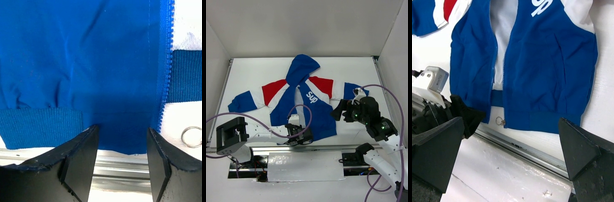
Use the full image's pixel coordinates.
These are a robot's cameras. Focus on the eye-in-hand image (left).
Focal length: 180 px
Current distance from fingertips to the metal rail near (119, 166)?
4.4 centimeters

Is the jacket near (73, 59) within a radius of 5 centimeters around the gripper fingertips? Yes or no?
no

